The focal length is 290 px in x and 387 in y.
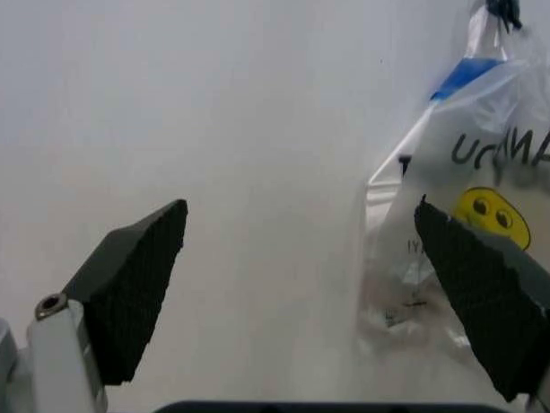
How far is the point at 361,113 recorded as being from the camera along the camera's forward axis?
1.411 ft

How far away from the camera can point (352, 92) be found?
0.42 m

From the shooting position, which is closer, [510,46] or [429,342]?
[510,46]

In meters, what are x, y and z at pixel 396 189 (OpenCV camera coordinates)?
(0.174, -0.018, 0.418)

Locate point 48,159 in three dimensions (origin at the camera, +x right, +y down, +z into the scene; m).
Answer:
(-0.339, -0.053, 0.434)

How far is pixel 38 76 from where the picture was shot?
0.41 meters

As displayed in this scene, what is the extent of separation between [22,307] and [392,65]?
0.66m

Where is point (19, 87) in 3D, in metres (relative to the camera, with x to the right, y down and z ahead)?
(-0.360, -0.126, 0.409)

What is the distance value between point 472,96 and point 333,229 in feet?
0.79

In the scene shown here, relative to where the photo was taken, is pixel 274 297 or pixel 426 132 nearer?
pixel 426 132

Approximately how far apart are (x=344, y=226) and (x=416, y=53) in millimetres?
215

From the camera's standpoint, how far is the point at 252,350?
522 mm

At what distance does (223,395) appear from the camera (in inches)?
21.37

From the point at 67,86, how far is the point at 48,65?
3.0 centimetres

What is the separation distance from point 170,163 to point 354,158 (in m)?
0.28

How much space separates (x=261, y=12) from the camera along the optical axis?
39.5 cm

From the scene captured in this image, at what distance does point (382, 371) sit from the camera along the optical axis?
21.06 inches

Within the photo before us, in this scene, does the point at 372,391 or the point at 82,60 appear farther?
the point at 372,391

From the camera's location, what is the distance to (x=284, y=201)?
1.505ft

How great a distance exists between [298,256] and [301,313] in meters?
0.08

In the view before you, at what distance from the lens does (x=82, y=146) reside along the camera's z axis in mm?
431
